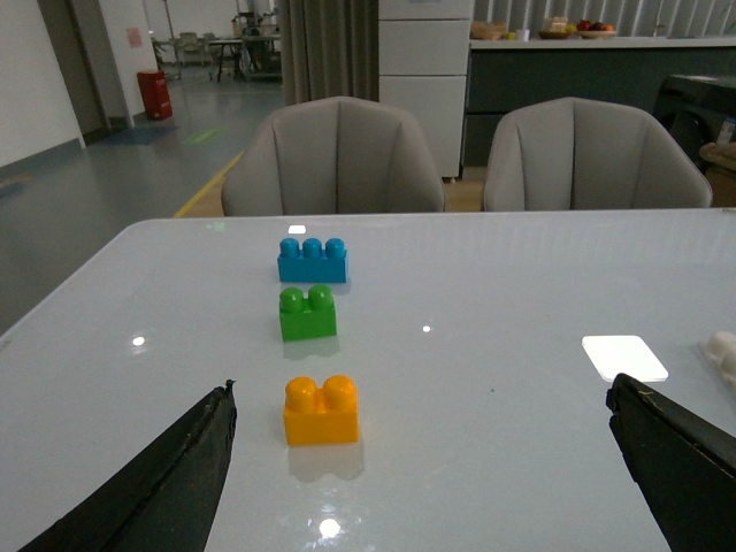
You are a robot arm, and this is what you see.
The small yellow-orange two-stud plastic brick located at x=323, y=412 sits 38.1 cm from the camera.
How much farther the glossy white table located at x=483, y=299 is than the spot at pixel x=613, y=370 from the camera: 13.6 cm.
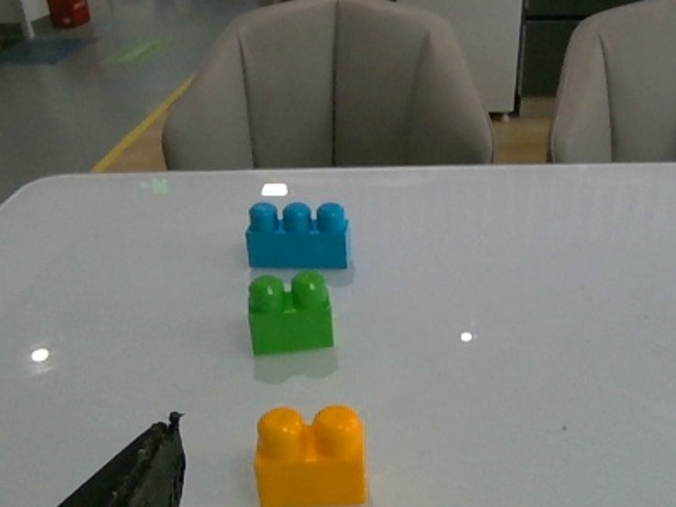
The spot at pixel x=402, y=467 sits 42.7 cm from the camera.
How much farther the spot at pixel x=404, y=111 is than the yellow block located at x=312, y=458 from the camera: 65.9 cm.
